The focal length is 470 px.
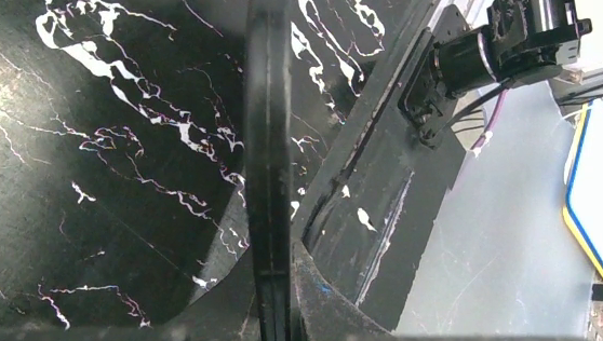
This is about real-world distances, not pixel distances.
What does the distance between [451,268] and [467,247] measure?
0.142ft

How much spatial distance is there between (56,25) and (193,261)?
16.7 cm

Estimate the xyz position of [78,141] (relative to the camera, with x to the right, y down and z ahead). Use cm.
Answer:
(-13.1, -1.7, 27.0)

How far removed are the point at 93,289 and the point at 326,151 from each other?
22.2 centimetres

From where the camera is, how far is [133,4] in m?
0.311

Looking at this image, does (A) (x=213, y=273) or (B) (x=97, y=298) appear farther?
(A) (x=213, y=273)

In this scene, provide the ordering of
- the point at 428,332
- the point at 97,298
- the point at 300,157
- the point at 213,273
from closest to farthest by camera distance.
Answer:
1. the point at 97,298
2. the point at 213,273
3. the point at 300,157
4. the point at 428,332

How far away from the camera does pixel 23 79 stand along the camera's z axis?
0.842ft

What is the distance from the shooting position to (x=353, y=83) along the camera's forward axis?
1.471 ft

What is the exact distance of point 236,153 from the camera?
343 millimetres

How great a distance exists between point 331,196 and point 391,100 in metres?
0.137

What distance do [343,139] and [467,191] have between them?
0.668 feet

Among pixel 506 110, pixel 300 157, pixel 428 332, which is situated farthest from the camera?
pixel 506 110

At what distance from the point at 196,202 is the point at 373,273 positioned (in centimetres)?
18.3

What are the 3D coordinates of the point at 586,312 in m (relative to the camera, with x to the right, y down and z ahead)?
(0.439, 0.219, 0.720)

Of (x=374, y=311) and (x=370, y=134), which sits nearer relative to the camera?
(x=374, y=311)

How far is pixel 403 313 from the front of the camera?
0.433 meters

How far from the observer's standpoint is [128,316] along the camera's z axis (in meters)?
0.268

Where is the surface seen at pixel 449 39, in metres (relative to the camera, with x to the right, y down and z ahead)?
(0.177, -0.157, 0.575)

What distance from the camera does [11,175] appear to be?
24.3 centimetres

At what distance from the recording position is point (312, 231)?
0.385 m

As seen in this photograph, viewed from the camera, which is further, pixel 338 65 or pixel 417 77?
pixel 417 77

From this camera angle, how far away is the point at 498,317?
1.789 ft
